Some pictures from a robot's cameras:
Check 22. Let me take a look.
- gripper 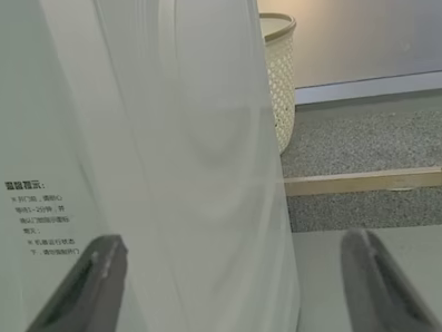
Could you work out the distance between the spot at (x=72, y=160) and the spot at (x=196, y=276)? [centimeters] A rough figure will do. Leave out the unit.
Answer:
17
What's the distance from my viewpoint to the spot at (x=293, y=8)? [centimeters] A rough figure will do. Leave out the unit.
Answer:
123
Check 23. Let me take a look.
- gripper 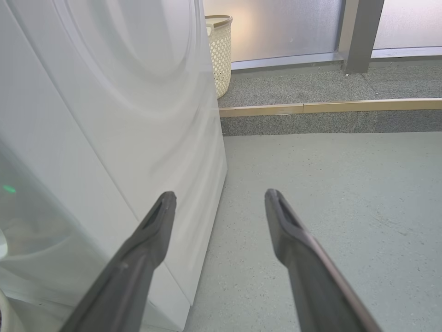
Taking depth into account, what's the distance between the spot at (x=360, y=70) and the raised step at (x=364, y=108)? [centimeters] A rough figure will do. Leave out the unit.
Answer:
24
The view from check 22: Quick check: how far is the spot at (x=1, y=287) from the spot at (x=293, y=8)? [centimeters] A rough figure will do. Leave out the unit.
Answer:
102
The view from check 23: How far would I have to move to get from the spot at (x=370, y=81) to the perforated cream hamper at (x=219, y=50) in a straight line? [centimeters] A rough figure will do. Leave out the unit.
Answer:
57
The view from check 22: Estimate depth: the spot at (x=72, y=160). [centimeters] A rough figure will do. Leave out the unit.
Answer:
28
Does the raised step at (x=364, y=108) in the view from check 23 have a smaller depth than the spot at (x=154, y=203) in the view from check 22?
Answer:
No
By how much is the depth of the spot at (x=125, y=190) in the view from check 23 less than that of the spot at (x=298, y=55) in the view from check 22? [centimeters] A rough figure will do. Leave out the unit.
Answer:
105
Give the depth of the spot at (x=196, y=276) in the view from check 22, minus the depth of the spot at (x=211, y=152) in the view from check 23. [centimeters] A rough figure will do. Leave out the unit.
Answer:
-13
